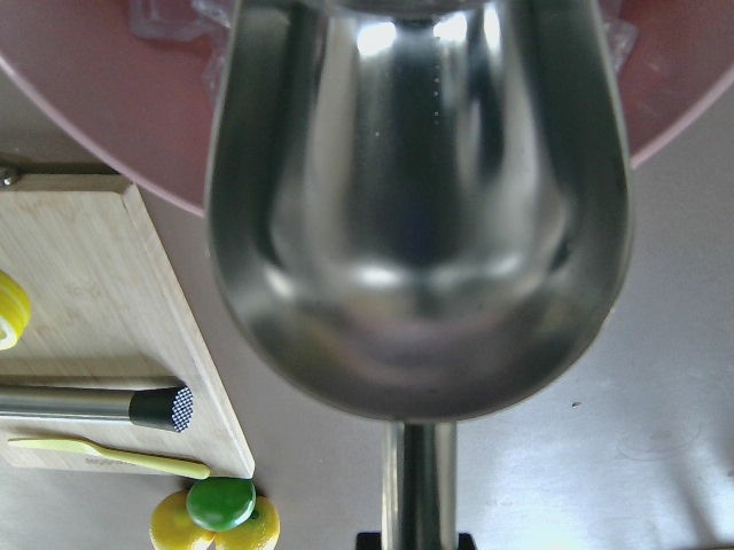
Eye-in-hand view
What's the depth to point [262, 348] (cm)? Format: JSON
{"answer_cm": 13}

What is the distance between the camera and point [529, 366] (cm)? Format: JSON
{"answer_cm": 13}

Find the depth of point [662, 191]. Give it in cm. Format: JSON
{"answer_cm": 26}

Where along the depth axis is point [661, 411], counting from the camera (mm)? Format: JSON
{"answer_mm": 401}

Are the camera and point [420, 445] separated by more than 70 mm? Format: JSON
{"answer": true}

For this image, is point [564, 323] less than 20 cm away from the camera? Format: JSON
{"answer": true}

